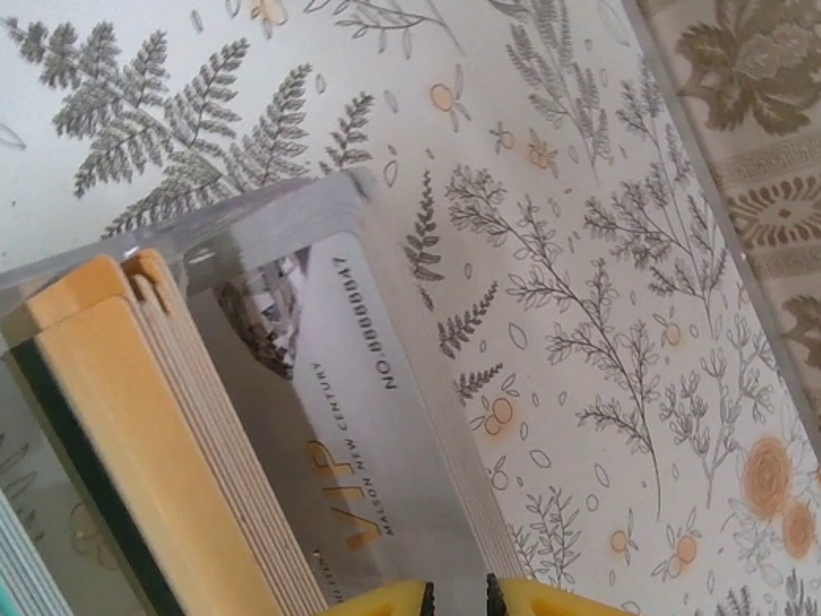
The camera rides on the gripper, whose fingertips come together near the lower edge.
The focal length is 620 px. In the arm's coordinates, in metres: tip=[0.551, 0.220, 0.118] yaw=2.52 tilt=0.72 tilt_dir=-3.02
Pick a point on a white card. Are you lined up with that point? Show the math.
White card: pixel (341, 421)
Going straight down, the gripper lands at: (345, 547)
Error right in the picture ≈ -0.005 m
Error up in the picture ≈ 0.027 m
Picture right, in the arm's axes = (cos(yaw), sin(yaw)) = (cos(2.52), sin(2.52)) = (-0.813, 0.582)
Picture up, in the arm's axes = (-sin(yaw), cos(yaw)) = (-0.582, -0.813)
Move = error right * picture right + error up * picture up = -0.005 * (-0.813, 0.582) + 0.027 * (-0.582, -0.813) = (-0.012, -0.025) m
Goal = tip + move = (0.551, 0.220) + (-0.012, -0.025) = (0.539, 0.195) m
Distance to move = sqrt((-0.012)^2 + (-0.025)^2) = 0.028 m
Lined up (within 0.02 m)? 0.028 >= 0.02, so no
